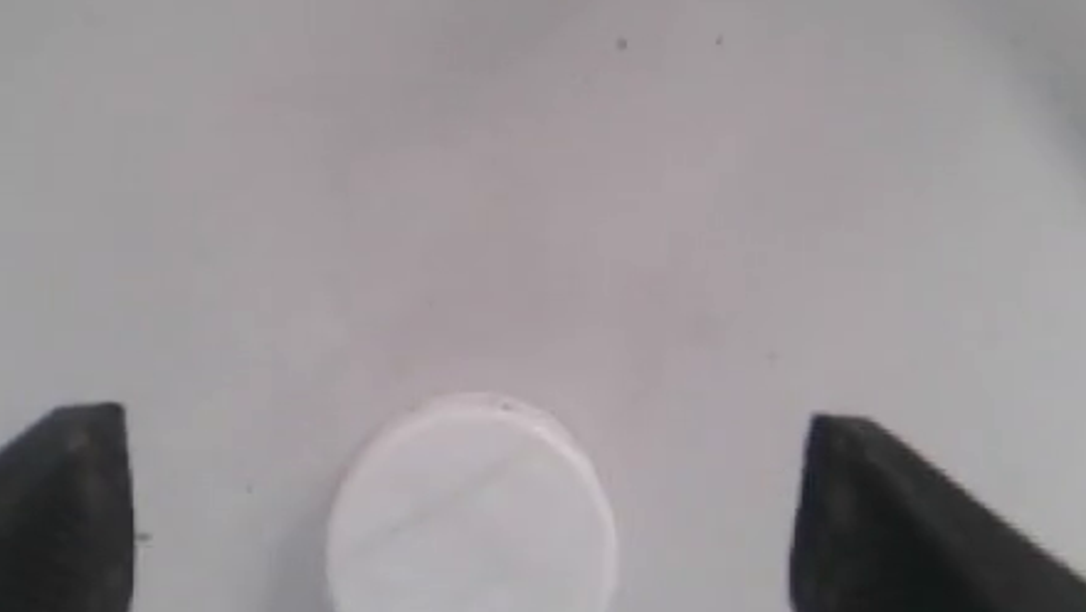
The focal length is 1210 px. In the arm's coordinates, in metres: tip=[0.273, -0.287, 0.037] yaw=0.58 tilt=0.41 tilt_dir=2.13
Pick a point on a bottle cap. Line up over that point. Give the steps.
Bottle cap: pixel (472, 549)
Spot straight below the gripper: (474, 430)
Error right in the image ≈ 0.000 m
Error up in the image ≈ -0.014 m
Image right, in the arm's axes = (cos(yaw), sin(yaw)) = (cos(0.58), sin(0.58)) = (0.836, 0.548)
Image up, in the arm's axes = (-sin(yaw), cos(yaw)) = (-0.548, 0.836)
Move = error right × image right + error up × image up = 0.000 × (0.836, 0.548) + (-0.014) × (-0.548, 0.836) = (0.008, -0.012) m
Target = tip + move = (0.273, -0.287) + (0.008, -0.012) = (0.281, -0.299) m
Distance to move = √(0.008² + (-0.012)²) = 0.014 m
Already lined up (within 0.02 m)? 0.014 < 0.02, so yes
